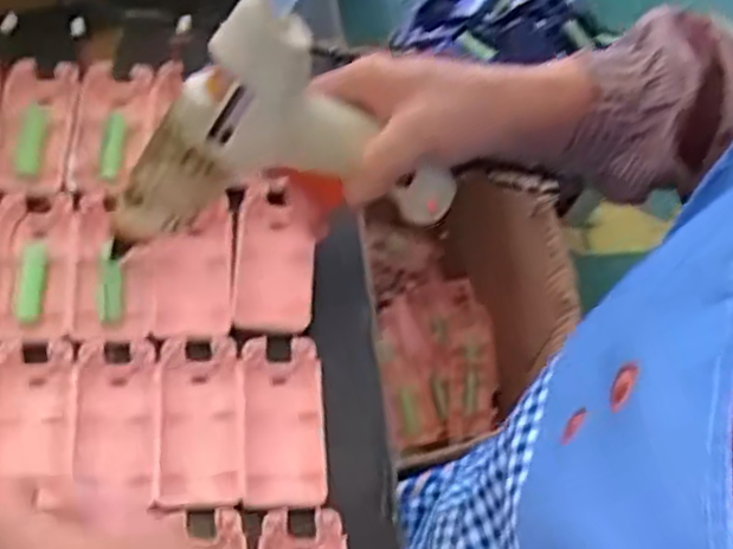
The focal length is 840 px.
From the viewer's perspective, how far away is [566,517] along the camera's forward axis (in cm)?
27.3

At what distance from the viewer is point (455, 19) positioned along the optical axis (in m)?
1.156

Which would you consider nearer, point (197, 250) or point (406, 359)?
point (197, 250)

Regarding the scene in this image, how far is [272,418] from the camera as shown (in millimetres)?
460

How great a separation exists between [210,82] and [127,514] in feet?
0.710

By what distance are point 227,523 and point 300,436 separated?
6.3 cm

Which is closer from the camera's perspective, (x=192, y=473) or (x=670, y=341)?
(x=670, y=341)

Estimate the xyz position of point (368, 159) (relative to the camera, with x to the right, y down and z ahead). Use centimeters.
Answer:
(0.0, -5.6, 42.0)

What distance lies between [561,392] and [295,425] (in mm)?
181

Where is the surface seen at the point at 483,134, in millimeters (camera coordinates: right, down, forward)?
(56, -67, 425)

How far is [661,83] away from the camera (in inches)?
17.03

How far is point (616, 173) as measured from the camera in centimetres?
45.6

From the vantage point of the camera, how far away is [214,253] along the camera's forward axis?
508 millimetres

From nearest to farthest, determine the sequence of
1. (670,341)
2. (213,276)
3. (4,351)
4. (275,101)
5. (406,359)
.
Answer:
1. (670,341)
2. (275,101)
3. (4,351)
4. (213,276)
5. (406,359)

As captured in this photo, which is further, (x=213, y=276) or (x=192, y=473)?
(x=213, y=276)

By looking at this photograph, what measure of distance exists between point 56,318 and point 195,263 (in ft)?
0.285

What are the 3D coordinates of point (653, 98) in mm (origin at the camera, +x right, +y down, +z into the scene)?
(139, -85, 435)

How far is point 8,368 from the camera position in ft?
1.465

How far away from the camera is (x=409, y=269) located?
3.319ft

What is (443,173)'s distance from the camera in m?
0.431

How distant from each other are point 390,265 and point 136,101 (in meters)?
0.504

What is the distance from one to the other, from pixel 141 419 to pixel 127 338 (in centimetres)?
5.2

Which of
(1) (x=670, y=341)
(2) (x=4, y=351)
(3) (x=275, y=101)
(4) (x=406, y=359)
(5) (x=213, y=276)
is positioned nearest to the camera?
(1) (x=670, y=341)
